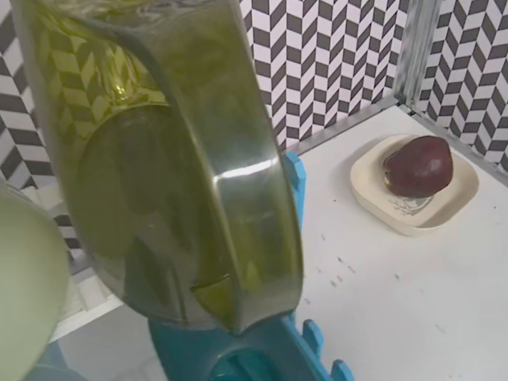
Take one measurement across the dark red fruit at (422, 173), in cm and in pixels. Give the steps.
True size ≈ 6.8 cm
Edges: (406, 144), (433, 193)
Size in pixels = √((433 - 406)² + (193 - 144)²) = 56 px
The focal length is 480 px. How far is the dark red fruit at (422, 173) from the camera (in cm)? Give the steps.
Distance from the camera = focal length × true size / size in pixels = 480 × 6.8 / 56 = 58.3 cm
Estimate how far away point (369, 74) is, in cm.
77.4
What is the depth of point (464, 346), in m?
0.513
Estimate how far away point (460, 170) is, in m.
0.658
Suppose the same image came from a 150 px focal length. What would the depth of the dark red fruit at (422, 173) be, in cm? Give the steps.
Distance from the camera = focal length × true size / size in pixels = 150 × 6.8 / 56 = 18.2 cm
